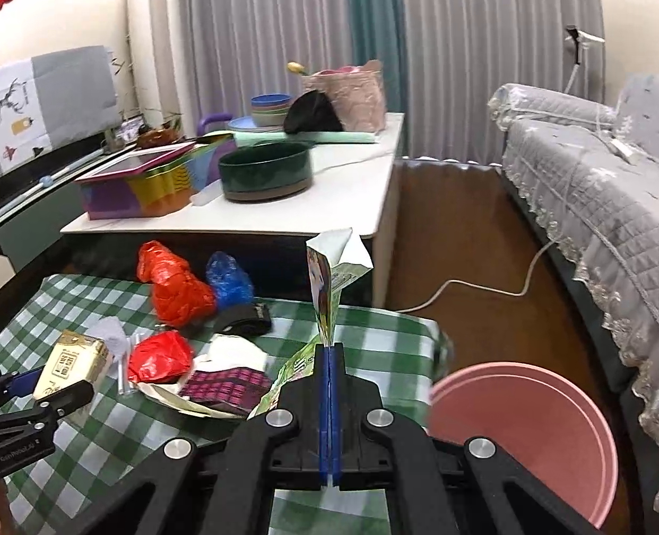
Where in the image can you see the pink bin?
(530, 437)

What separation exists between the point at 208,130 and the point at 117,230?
0.540 meters

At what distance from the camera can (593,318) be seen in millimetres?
585

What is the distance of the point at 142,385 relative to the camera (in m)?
0.239

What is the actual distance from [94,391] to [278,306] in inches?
9.73

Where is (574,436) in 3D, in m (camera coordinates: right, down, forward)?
(0.292, 0.197, 0.265)

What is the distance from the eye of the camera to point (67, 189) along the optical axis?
110.5 centimetres

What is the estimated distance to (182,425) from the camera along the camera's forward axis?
0.855ft

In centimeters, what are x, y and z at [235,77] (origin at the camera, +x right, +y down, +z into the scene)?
(-64.8, -132.9, 193.2)

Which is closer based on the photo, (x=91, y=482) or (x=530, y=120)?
(x=91, y=482)

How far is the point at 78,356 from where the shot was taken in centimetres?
19.2

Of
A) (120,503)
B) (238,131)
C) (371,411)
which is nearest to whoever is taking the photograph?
(120,503)

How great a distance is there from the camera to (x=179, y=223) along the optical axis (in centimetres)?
41.0

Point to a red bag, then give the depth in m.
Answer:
(161, 354), 0.301 m

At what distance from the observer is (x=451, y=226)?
1235 mm

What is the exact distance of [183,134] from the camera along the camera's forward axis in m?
1.820

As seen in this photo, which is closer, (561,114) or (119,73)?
(561,114)

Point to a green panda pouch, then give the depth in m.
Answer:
(328,277), 0.116 m

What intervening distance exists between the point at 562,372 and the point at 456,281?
1.380 feet

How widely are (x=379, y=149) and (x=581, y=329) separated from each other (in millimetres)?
721
